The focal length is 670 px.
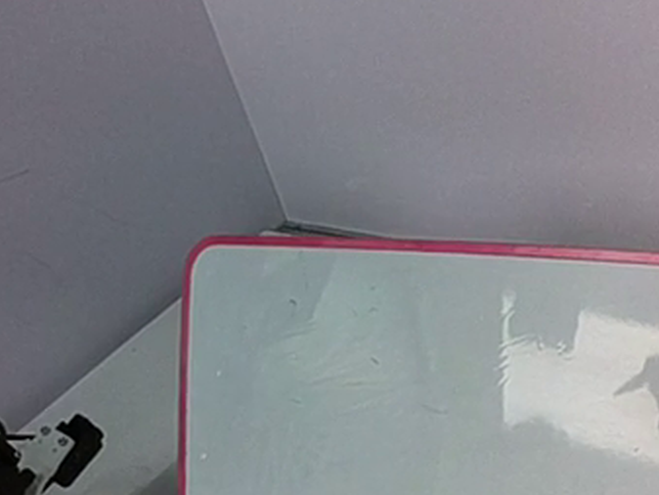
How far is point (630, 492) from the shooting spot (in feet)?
0.821

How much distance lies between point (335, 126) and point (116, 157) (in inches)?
10.89

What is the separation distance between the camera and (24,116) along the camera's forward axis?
2.356 feet

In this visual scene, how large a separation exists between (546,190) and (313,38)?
0.323 metres

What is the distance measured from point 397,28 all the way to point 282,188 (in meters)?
0.362

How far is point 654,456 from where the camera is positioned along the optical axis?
0.807 ft

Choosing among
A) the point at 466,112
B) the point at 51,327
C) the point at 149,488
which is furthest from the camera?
the point at 51,327

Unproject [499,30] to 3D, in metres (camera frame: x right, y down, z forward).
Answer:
(0.162, -0.209, 0.611)

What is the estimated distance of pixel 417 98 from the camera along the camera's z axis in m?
0.728

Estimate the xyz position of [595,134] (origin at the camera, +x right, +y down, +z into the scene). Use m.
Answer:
(0.251, -0.111, 0.601)

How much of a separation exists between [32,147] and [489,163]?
517 mm

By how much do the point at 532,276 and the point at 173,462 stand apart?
451mm

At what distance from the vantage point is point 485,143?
0.698m

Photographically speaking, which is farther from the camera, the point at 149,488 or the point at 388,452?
the point at 149,488

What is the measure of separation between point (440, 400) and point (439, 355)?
0.021 meters

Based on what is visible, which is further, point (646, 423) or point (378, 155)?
point (378, 155)

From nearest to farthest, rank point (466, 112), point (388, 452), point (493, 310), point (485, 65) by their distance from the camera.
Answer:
point (493, 310), point (388, 452), point (485, 65), point (466, 112)

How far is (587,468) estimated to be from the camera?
26.1cm

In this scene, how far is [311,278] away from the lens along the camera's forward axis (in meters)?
0.340

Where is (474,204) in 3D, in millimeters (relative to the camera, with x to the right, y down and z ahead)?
(165, -50, 759)

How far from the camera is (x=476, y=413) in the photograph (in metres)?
0.289

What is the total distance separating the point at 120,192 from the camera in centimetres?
82.1

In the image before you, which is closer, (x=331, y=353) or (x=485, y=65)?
(x=331, y=353)
